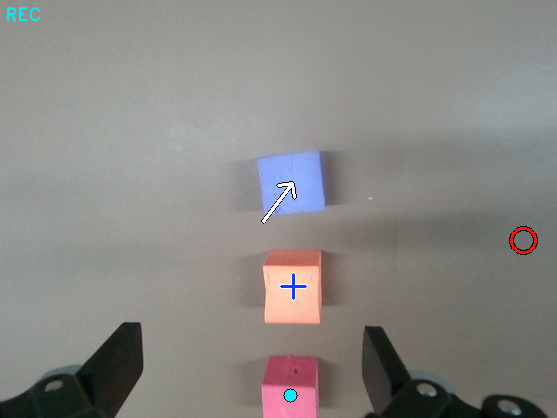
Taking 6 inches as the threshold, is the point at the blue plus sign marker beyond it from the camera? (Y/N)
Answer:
Y
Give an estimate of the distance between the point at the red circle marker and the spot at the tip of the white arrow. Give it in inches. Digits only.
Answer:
10.4
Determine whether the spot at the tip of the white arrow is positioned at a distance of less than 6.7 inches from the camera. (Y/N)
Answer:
N
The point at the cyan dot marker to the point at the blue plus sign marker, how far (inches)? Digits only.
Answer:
5.0
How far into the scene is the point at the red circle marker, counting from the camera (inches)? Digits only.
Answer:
16.1
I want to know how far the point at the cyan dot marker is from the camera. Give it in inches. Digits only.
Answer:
16.2
